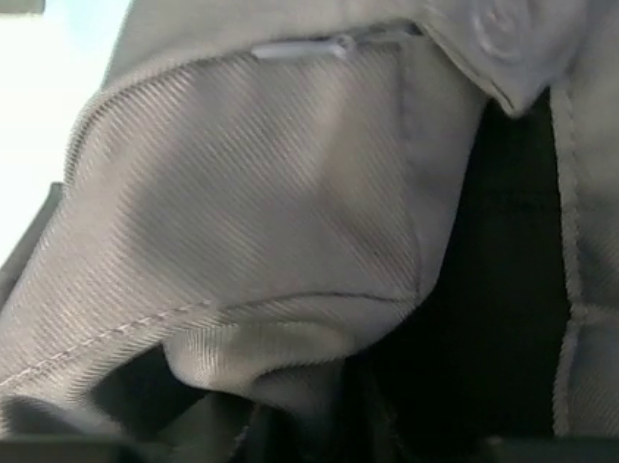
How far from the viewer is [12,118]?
217 mm

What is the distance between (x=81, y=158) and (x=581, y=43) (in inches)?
3.54

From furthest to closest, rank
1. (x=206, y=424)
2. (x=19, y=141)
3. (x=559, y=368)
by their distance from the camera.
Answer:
(x=19, y=141) > (x=559, y=368) > (x=206, y=424)

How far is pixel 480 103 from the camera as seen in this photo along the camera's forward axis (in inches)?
3.95

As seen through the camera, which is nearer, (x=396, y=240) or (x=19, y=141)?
(x=396, y=240)

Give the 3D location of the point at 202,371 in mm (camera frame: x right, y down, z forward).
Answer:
(-17, 22, 90)

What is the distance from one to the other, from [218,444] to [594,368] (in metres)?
0.070

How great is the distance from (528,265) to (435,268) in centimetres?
2.3

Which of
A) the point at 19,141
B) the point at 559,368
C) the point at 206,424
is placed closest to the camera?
the point at 206,424

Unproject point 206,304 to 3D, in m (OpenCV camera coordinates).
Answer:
(-0.015, 0.011, 0.087)

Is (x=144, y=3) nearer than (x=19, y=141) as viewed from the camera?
Yes

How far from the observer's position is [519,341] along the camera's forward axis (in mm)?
107

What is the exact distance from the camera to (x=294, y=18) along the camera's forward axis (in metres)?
0.092

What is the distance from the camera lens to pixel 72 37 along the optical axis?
7.62 inches

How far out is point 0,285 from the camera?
5.10 inches

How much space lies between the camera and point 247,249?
89 millimetres

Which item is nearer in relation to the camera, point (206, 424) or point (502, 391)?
point (206, 424)

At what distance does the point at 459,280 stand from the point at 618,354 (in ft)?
0.103

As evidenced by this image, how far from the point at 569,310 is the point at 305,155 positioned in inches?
2.28

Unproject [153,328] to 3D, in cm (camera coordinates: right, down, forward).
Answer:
(-2.4, 1.5, 8.8)

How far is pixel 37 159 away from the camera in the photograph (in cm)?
21.8

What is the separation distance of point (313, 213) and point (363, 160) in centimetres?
1.1

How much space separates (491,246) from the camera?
10.9cm
